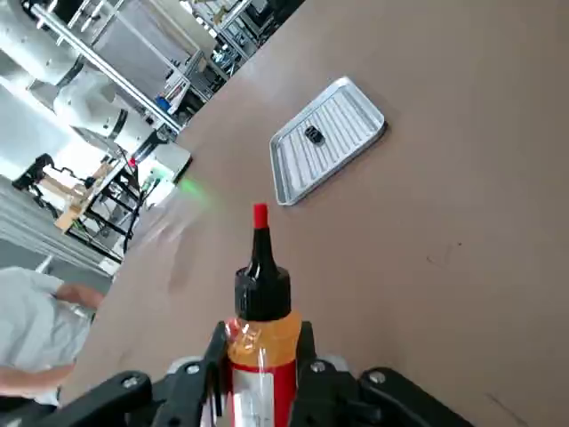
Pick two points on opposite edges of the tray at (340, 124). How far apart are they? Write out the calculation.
True span ≈ 19.9 cm
Edge pixels: (274, 176), (369, 100)
Apparent span = √((369 - 274)² + (176 - 100)²) = 122 px
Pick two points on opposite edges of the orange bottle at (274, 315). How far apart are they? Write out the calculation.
True span ≈ 2.5 cm
Edge pixels: (237, 314), (300, 317)
Apparent span = √((300 - 237)² + (317 - 314)²) = 63 px
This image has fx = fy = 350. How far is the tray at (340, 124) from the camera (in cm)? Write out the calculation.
Depth = focal length · true span / apparent span = 350 · 19.9 / 122 = 57.1 cm
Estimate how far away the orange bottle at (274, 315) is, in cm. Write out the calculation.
Depth = focal length · true span / apparent span = 350 · 2.5 / 63 = 13.9 cm
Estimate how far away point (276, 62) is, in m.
1.157
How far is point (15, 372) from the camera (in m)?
1.247
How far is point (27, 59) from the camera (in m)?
0.898
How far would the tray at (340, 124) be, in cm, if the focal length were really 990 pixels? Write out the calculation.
Depth = focal length · true span / apparent span = 990 · 19.9 / 122 = 161.5 cm
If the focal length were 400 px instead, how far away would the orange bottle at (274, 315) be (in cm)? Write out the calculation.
Depth = focal length · true span / apparent span = 400 · 2.5 / 63 = 15.9 cm
